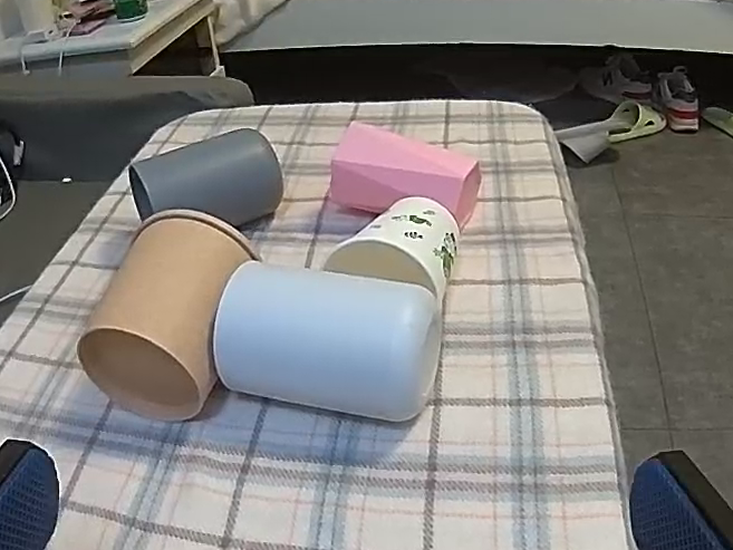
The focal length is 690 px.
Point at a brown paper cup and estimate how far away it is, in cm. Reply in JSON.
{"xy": [146, 345], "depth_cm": 32.5}
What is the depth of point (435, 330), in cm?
33.9
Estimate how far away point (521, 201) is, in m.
0.519
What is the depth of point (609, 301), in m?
1.174
